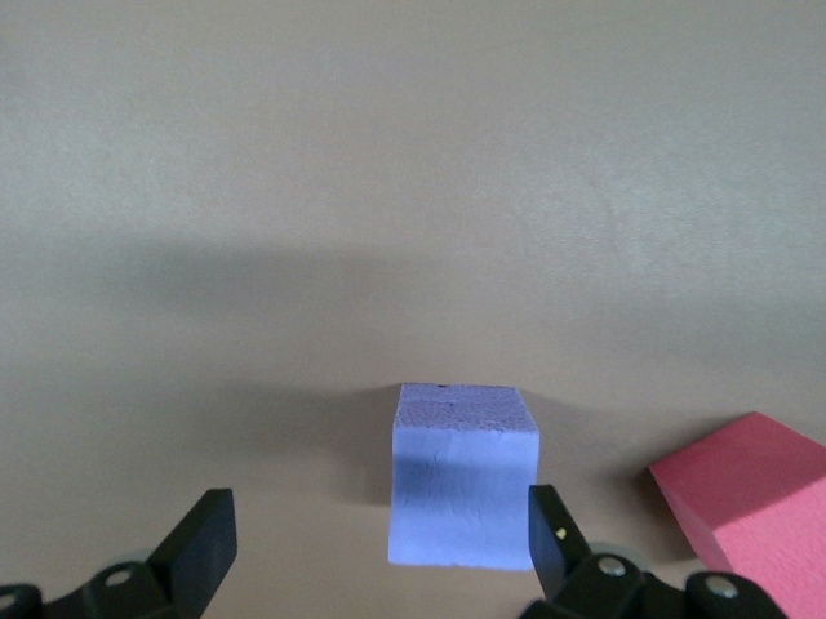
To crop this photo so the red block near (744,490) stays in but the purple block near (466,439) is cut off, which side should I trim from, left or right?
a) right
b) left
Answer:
b
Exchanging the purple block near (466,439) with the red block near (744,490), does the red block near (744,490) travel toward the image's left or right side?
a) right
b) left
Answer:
b
